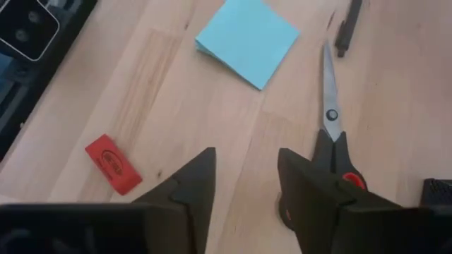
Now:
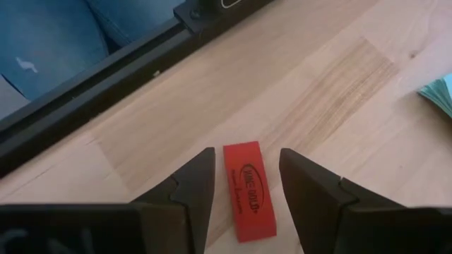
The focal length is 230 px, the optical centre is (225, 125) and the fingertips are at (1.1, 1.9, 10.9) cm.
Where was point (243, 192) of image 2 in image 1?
[108, 167]
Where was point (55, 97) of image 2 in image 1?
out of view
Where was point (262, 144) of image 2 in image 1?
[112, 133]
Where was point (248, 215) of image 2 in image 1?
[117, 178]
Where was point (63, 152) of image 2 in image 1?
out of view
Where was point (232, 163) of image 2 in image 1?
[95, 155]
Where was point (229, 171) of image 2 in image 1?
[95, 160]
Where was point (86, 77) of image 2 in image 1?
out of view
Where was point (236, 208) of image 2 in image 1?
[108, 178]
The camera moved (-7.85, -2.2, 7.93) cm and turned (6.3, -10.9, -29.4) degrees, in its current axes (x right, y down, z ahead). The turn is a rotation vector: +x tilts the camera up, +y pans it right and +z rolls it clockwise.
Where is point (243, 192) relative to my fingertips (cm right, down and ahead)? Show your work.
In image 1: (108, 167)
Lens distortion: small
Corrected for the turn = (108, 167) rotated by (-6.3, 10.9, 29.4) degrees = (145, 139)
Shift in x = 145 - 243 = -98 px
Pixels from centre = 145 - 225 = -80 px
Depth = (focal length × move right - pixels from centre × move ahead) / shift = (230 × (-7.85) - (-80) × 7.93) / (-98) = (-1805.5 - (-634.4)) / (-98) = -1171.1 / (-98) = 11.9 cm
Right of the camera = (x - centre x) × depth / focal length = (243 - 225) × 11.9 / 230 = 0.9 cm
Down from the camera = (y - centre y) × depth / focal length = (192 - 125) × 11.9 / 230 = 3.5 cm
Offset = (right, down, depth) - fingertips = (0.9, 3.5, 11.9) - (1.1, 1.9, 10.9) = (-0.2, 1.6, 1.0) cm
If I closed now, would that point be between the fingertips? no
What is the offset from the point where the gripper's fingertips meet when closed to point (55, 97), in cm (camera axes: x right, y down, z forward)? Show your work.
In image 1: out of view, so can't triangulate
Depth ≈ 13.0 cm
Right of the camera = (x - centre x) × depth / focal length = (55 - 225) × 13.0 / 230 = -9.6 cm
Down from the camera = (y - centre y) × depth / focal length = (97 - 125) × 13.0 / 230 = -1.6 cm
Offset = (right, down, depth) - fingertips = (-9.6, -1.6, 13.0) - (1.1, 1.9, 10.9) = (-10.7, -3.5, 2.1) cm
If I closed now, would that point be between the fingertips? no
